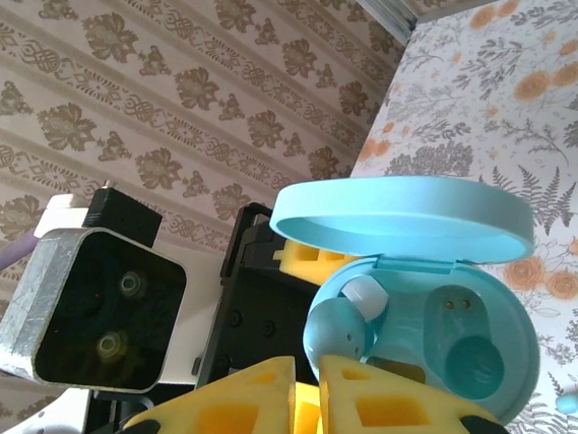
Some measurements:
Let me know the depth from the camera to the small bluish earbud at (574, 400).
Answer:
About 324 millimetres
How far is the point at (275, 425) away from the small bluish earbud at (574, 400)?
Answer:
About 380 millimetres
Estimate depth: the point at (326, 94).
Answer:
About 750 millimetres
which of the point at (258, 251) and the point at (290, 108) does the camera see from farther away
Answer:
The point at (290, 108)
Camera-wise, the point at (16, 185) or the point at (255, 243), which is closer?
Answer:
The point at (255, 243)
